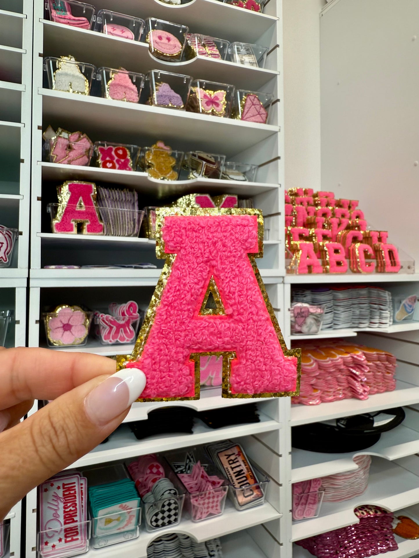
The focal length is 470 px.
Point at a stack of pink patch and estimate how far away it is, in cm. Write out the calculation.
Pixel: (343, 373)
Edge pixels: (301, 377), (395, 368)
Apparent span = √((395 - 301)² + (377 - 368)²) = 94 px
Physical span ≈ 18.7 cm
Distance = focal length · physical span / apparent span = 470 · 18.7 / 94 = 93.5 cm
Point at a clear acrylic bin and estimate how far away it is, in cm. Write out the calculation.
Pixel: (108, 220)
Edge pixels: (50, 215), (141, 223)
Apparent span = √((141 - 50)² + (223 - 215)²) = 91 px
Physical span ≈ 14.6 cm
Distance = focal length · physical span / apparent span = 470 · 14.6 / 91 = 75.4 cm
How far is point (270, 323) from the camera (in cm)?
37.9
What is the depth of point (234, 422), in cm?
81.9
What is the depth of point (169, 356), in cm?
36.5
